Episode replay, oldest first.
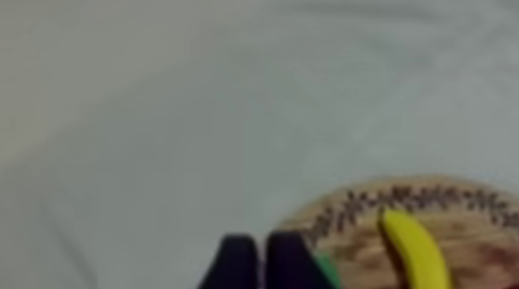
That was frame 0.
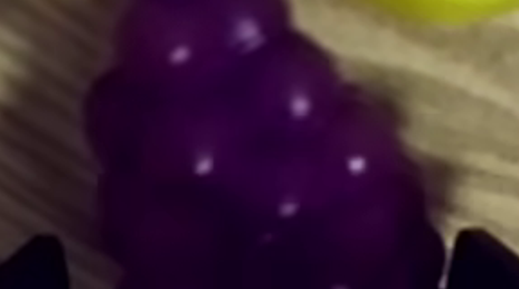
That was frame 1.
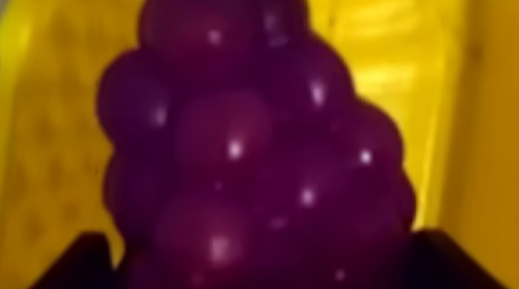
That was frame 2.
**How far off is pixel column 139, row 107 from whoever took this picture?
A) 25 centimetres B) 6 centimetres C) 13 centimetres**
C)

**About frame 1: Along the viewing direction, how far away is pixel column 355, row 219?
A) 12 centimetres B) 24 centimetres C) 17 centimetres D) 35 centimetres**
A)

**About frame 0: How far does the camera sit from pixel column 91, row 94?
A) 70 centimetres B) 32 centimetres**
A)

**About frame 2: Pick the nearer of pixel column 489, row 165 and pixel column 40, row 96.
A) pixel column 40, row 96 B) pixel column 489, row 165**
A)

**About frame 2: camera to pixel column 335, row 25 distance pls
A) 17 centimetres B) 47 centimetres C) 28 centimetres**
C)

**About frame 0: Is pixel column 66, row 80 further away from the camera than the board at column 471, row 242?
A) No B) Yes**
B)

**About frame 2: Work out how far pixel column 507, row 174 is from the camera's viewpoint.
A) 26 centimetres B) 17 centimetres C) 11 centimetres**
A)

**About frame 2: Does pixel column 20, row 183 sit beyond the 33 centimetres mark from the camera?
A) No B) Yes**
A)

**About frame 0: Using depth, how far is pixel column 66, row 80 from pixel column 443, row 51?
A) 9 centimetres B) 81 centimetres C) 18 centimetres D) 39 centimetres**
D)

